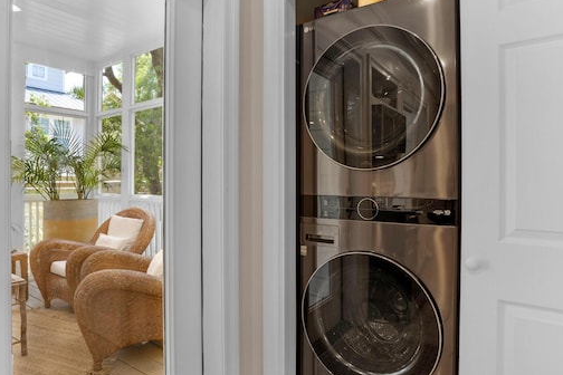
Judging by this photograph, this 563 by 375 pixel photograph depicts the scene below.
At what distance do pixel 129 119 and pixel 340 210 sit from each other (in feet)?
2.92

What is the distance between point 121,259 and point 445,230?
117 centimetres

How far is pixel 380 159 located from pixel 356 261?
42cm

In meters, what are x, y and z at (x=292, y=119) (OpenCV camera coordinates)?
(0.04, -0.29, 1.70)

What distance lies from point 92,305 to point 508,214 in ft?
4.63

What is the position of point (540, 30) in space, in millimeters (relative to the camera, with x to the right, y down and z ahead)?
(759, -462, 1164)

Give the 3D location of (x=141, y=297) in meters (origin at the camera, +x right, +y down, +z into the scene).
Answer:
(-0.54, 0.42, 1.51)

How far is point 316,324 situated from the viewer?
1690 millimetres

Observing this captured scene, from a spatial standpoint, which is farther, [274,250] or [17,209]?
[274,250]

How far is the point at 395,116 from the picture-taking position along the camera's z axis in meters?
1.46

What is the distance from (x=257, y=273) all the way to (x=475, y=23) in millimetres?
1272

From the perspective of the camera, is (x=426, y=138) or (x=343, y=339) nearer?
(x=426, y=138)

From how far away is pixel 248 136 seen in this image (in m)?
1.73

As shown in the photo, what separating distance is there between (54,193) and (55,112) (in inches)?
10.4

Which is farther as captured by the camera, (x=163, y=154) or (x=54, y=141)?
(x=163, y=154)

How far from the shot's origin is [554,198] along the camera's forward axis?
116 centimetres

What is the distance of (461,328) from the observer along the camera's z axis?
132cm

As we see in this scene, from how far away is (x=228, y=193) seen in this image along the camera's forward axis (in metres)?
1.63

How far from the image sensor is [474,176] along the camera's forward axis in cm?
128

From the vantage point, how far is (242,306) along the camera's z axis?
5.67ft

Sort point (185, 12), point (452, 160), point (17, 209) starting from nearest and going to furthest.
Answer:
point (17, 209) < point (452, 160) < point (185, 12)

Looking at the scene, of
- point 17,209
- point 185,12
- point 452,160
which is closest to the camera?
point 17,209

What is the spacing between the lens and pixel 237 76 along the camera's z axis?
5.38 feet
